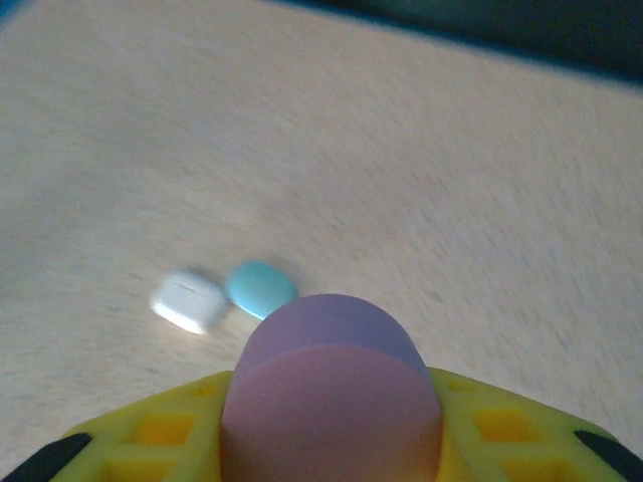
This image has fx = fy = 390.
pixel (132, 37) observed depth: 0.523 meters
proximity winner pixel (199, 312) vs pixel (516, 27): Pixel (199, 312)
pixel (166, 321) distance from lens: 0.344 meters
